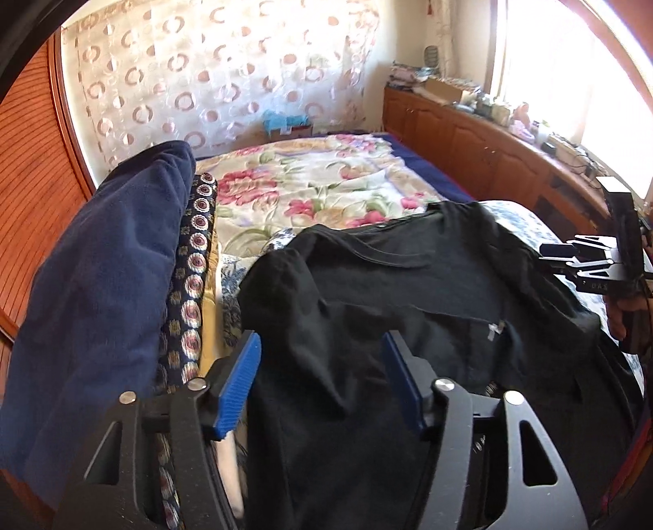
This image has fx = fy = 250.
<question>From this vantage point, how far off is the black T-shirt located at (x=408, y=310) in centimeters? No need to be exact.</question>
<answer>Approx. 21 centimetres.</answer>
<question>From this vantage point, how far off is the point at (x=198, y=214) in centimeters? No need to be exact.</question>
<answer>Approx. 19 centimetres.</answer>
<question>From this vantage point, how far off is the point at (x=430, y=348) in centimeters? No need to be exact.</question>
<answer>Approx. 19 centimetres.</answer>
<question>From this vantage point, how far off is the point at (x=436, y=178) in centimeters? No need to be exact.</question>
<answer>Approx. 97 centimetres.</answer>
